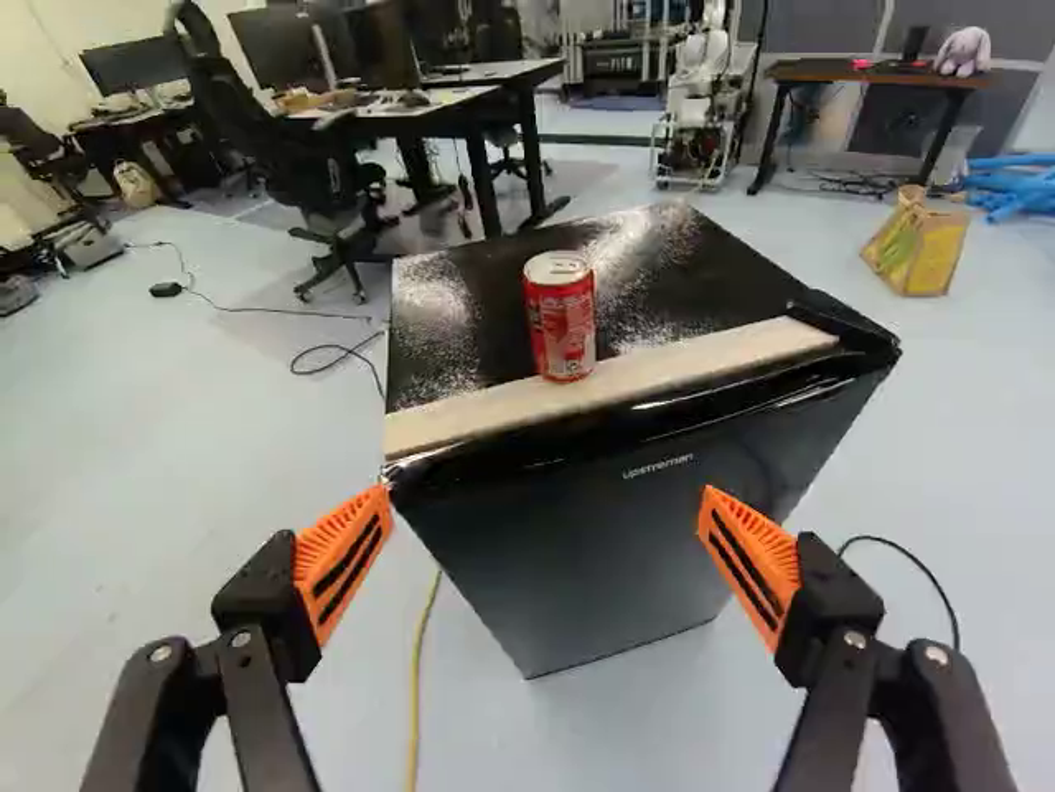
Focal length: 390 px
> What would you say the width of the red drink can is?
roughly 6 centimetres
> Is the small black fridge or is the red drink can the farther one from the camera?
It would be the small black fridge.
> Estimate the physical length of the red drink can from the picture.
It comes to about 11 centimetres.
